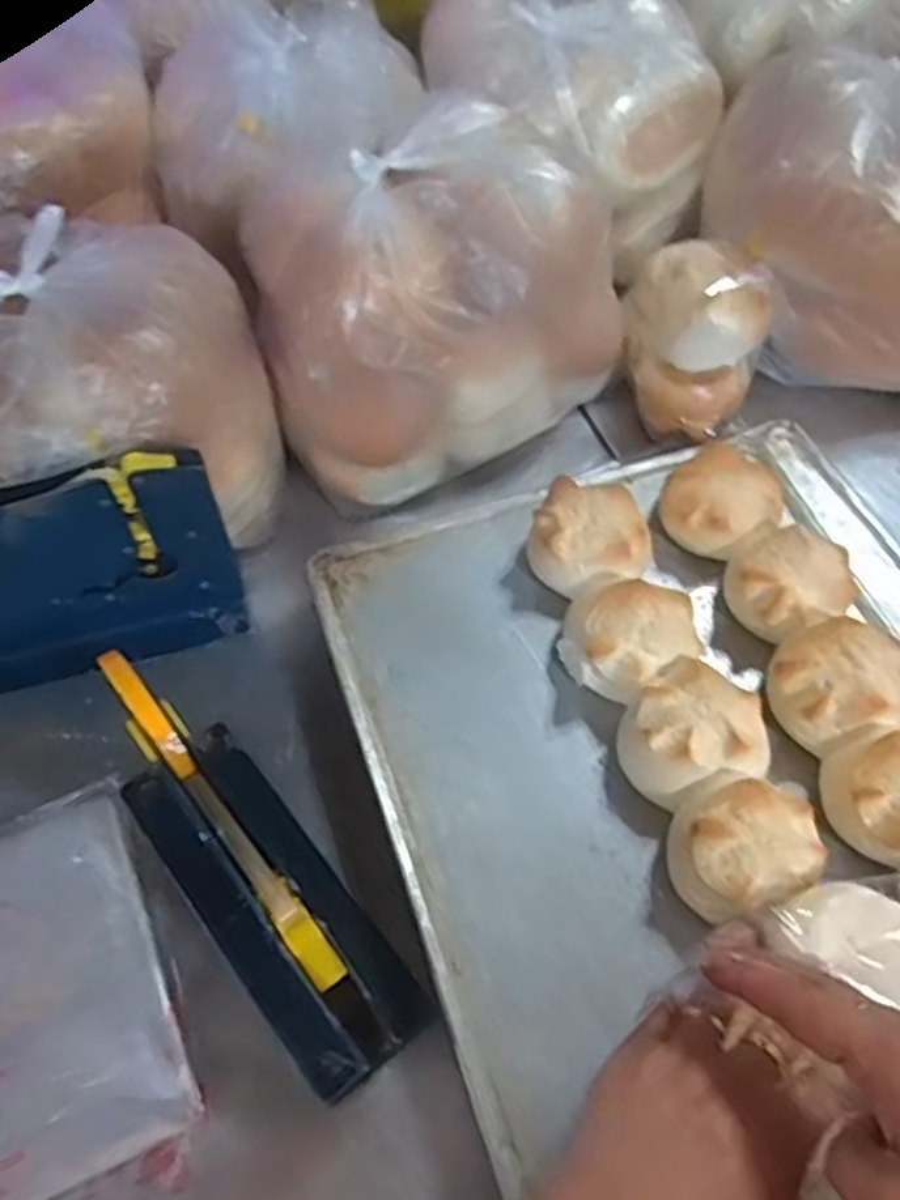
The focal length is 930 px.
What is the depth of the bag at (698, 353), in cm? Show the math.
Edges: (698, 240), (698, 441)
Physical span ≈ 14.3 cm
Span in the image = 441 - 240 = 201 px
Depth = focal length · physical span / span in the image = 930 · 14.3 / 201 = 66.2 cm
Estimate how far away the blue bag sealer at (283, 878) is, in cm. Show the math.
Edges: (105, 655), (384, 1064)
Physical span ≈ 24.9 cm
Span in the image = √((384 - 105)² + (1064 - 655)²) = 495 px
Depth = focal length · physical span / span in the image = 930 · 24.9 / 495 = 46.8 cm
